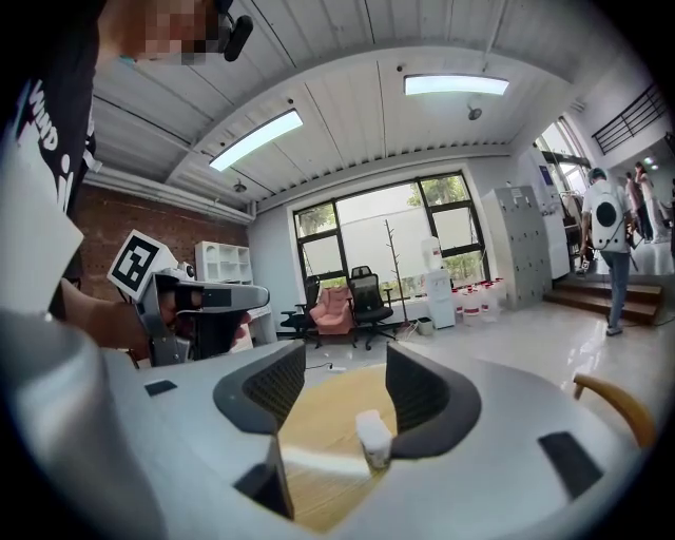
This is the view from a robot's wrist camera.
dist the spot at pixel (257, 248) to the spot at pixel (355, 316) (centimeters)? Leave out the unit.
256.4

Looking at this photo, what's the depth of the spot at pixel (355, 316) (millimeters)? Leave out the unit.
2094

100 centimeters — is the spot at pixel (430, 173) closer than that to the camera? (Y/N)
N.

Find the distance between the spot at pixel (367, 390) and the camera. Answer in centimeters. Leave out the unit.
35.8

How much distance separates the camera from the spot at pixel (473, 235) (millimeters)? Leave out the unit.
2446

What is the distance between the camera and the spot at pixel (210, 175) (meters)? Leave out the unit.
1.899

